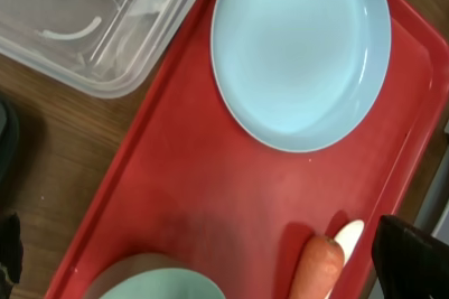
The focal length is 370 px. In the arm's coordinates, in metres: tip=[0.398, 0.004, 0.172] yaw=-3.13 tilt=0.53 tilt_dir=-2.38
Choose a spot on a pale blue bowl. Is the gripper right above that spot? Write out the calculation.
Pale blue bowl: pixel (302, 19)
Going straight down, the gripper lands at: (98, 126)
Offset right in the picture ≈ 0.174 m
Offset up in the picture ≈ 0.086 m
Picture right, in the arm's axes = (cos(yaw), sin(yaw)) = (cos(-3.13), sin(-3.13)) = (-1.000, -0.012)
Picture up, in the arm's axes = (-sin(yaw), cos(yaw)) = (0.012, -1.000)
Move = offset right × picture right + offset up × picture up = 0.174 × (-1.000, -0.012) + 0.086 × (0.012, -1.000) = (-0.173, -0.088) m
Target = tip + move = (0.398, 0.004) + (-0.173, -0.088) = (0.225, -0.084) m
Length of the move = √((-0.173)² + (-0.088)²) = 0.194 m
Lined up (within 0.02 m)? 0.194 ≥ 0.02, so no
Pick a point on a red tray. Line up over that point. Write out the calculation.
Red tray: pixel (211, 199)
Going straight down, the gripper lands at: (98, 126)
Offset right in the picture ≈ 0.090 m
Offset up in the picture ≈ -0.067 m
Picture right, in the arm's axes = (cos(yaw), sin(yaw)) = (cos(-3.13), sin(-3.13)) = (-1.000, -0.012)
Picture up, in the arm's axes = (-sin(yaw), cos(yaw)) = (0.012, -1.000)
Move = offset right × picture right + offset up × picture up = 0.090 × (-1.000, -0.012) + (-0.067) × (0.012, -1.000) = (-0.091, 0.066) m
Target = tip + move = (0.398, 0.004) + (-0.091, 0.066) = (0.307, 0.070) m
Length of the move = √((-0.091)² + 0.066²) = 0.112 m
Lined up to begin with (within 0.02 m)? 0.112 ≥ 0.02, so no
